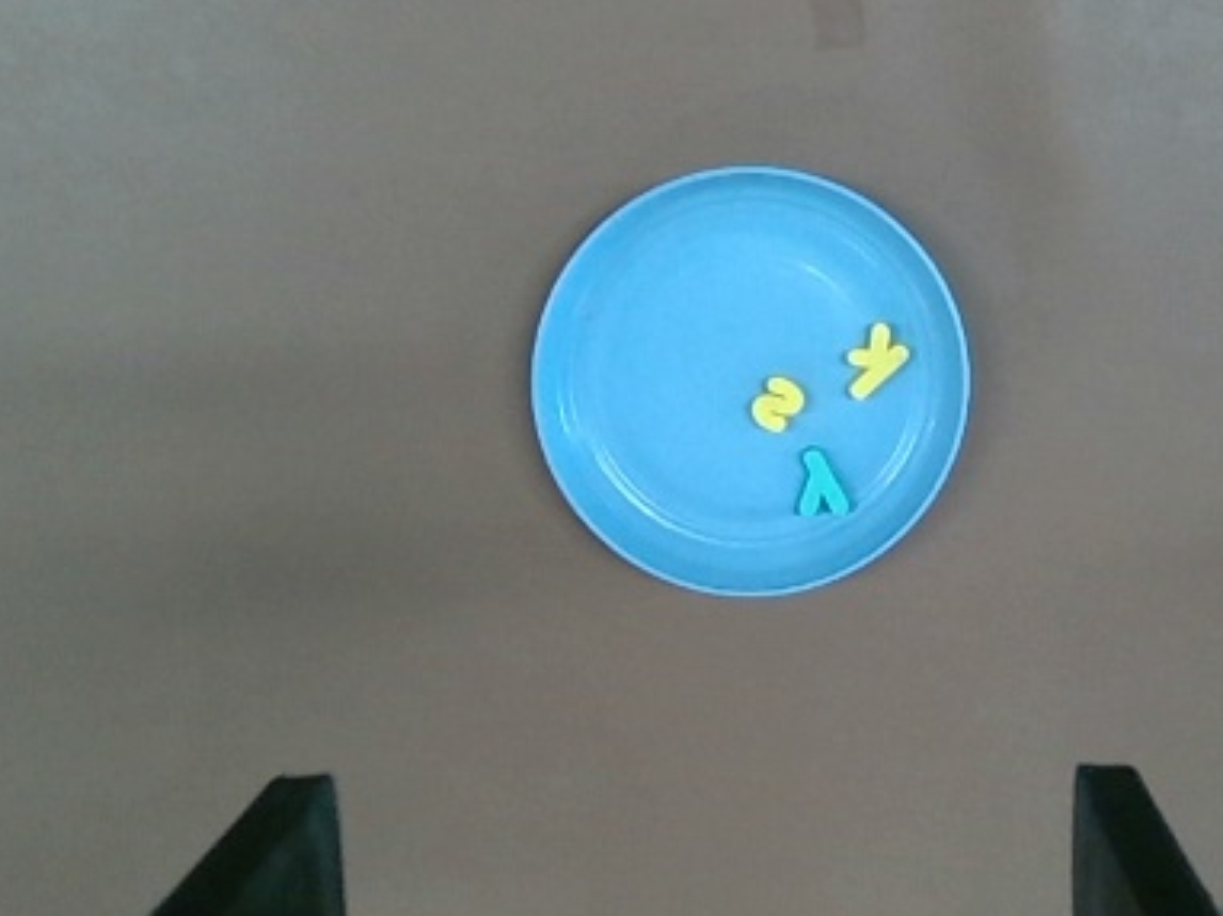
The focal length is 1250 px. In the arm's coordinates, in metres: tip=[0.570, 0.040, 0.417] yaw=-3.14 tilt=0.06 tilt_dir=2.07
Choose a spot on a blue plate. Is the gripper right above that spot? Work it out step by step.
Blue plate: pixel (734, 280)
Going straight down, the gripper lands at: (745, 334)
Gap right in the image: about -0.004 m
Gap up in the image: about 0.025 m
Image right, in the arm's axes = (cos(yaw), sin(yaw)) = (cos(-3.14), sin(-3.14)) = (-1.000, -0.002)
Image up, in the arm's axes = (-sin(yaw), cos(yaw)) = (0.002, -1.000)
Move = gap right * image right + gap up * image up = -0.004 * (-1.000, -0.002) + 0.025 * (0.002, -1.000) = (0.004, -0.025) m
Goal = tip + move = (0.570, 0.040) + (0.004, -0.025) = (0.574, 0.015) m
Distance to move = sqrt(0.004^2 + (-0.025)^2) = 0.025 m
Lined up (within 0.02 m)? 0.025 >= 0.02, so no
